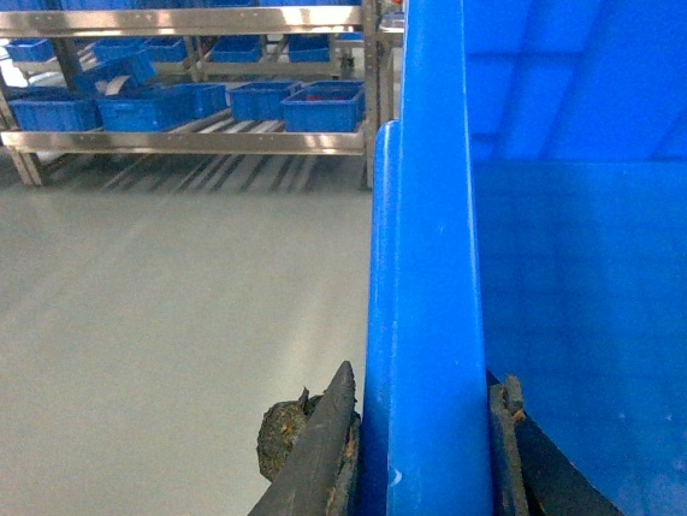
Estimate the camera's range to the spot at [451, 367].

8.0 cm

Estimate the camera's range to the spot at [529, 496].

6.8 cm

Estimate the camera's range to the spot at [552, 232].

26.8 cm

